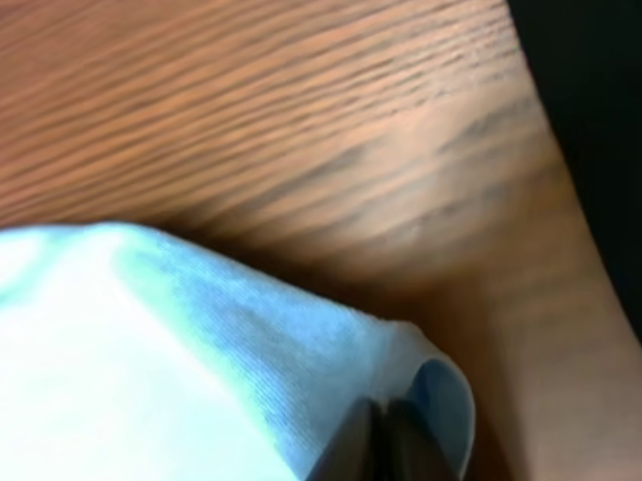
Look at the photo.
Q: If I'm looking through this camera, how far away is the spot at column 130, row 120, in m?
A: 0.179 m
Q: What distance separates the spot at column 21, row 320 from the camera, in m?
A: 0.205 m
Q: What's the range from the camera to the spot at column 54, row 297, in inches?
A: 7.8 in
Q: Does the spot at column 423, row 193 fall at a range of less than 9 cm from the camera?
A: No
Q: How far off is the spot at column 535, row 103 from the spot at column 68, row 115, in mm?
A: 154 mm
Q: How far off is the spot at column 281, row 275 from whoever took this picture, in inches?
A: 6.8 in
